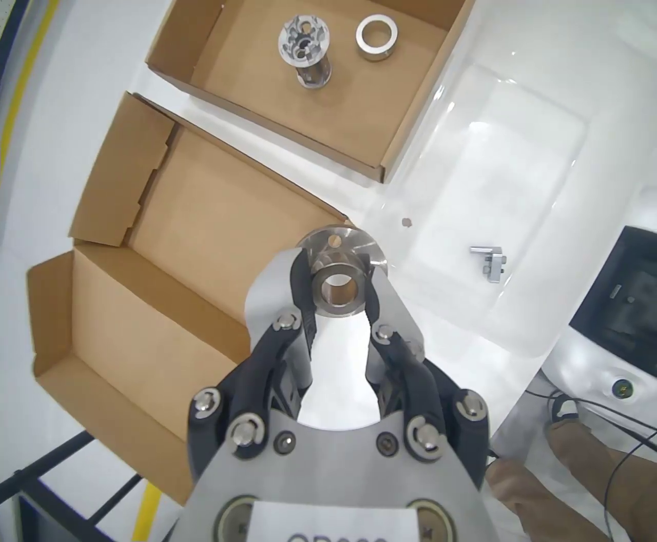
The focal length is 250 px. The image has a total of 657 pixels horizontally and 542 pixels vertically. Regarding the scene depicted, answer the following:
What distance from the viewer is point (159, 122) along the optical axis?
303 millimetres

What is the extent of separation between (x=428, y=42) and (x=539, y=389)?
3.843 feet

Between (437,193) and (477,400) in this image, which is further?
(437,193)

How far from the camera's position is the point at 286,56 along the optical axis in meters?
0.260

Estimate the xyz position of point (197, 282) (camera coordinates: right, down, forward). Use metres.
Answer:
(-0.181, 0.012, 0.348)

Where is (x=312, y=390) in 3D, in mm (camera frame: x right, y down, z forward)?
(-16, 166, 348)

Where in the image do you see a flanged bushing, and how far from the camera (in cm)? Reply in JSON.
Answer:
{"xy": [335, 291], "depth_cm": 14.3}

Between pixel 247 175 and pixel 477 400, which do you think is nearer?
pixel 477 400

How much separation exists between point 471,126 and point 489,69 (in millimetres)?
72

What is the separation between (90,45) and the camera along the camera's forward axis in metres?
0.365

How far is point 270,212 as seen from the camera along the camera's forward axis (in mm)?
322

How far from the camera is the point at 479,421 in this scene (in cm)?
6.7

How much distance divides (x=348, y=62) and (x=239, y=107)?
15.6cm

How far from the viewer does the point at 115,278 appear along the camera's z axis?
29.3cm

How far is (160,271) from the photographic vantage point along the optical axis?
1.128 ft

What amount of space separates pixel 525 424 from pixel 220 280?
124.6 centimetres

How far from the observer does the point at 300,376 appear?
100 mm

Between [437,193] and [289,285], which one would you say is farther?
[437,193]
